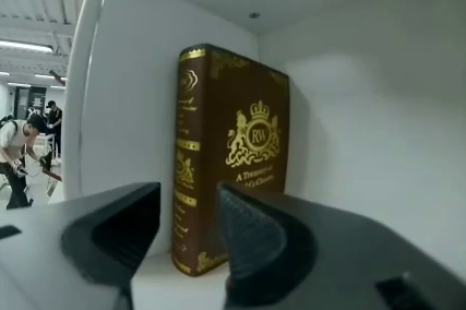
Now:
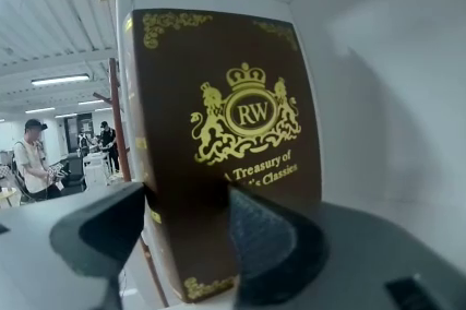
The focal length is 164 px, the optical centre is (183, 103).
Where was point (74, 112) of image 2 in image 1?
[28, 83]
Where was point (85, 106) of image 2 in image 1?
[41, 79]
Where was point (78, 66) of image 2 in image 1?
[44, 35]
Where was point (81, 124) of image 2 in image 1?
[32, 98]
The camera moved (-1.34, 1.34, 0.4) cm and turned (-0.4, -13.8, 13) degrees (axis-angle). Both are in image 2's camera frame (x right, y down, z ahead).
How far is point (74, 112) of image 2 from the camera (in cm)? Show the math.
Match in image 1: (28, 83)
Lens distortion: too large to triangulate
Estimated depth ≈ 345.6 cm
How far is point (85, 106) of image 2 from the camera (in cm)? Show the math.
Match in image 1: (41, 79)
Lens distortion: too large to triangulate
Estimated depth ≈ 353.5 cm
